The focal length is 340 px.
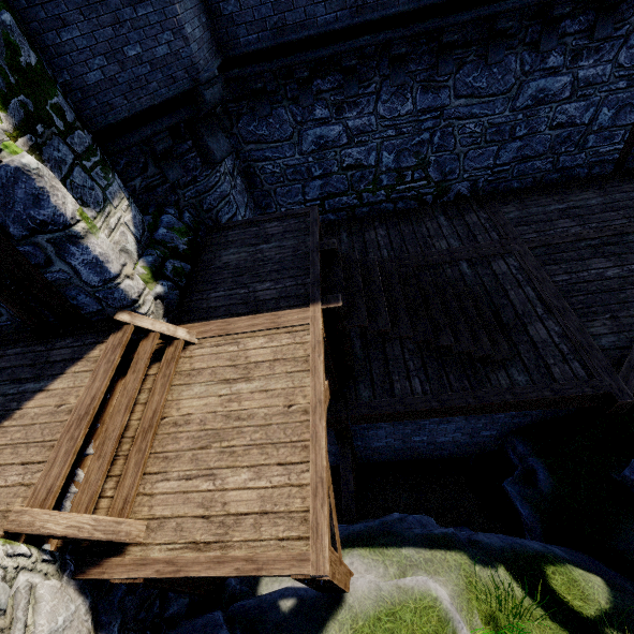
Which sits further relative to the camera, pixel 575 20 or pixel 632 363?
pixel 575 20

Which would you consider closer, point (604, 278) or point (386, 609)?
point (386, 609)

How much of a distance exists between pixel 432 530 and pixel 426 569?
0.78m

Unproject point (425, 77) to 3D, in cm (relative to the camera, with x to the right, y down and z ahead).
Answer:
(236, -524, 764)

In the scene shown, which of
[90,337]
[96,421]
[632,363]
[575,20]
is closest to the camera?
[96,421]

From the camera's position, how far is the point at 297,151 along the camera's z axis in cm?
871

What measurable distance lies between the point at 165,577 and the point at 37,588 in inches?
41.9

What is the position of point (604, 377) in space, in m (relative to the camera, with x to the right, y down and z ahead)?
(4.63, 0.97, 5.66)

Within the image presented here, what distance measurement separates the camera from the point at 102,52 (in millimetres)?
4645

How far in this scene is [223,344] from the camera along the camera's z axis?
16.1 feet

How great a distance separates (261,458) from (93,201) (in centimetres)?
403

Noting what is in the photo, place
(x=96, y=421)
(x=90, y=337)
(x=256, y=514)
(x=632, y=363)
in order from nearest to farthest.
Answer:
(x=256, y=514), (x=96, y=421), (x=90, y=337), (x=632, y=363)

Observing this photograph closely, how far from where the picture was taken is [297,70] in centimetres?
718

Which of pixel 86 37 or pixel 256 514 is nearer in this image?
pixel 256 514

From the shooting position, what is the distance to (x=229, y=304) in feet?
18.0

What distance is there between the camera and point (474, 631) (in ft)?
13.0

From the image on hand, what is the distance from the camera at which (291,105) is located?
7.96 m

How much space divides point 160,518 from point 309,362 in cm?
232

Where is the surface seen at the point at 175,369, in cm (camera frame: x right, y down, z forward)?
(-195, 72, 464)

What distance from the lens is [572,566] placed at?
4.81 meters

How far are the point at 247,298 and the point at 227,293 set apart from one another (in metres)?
0.41

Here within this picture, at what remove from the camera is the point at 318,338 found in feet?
15.1

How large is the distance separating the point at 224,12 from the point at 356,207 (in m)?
5.17
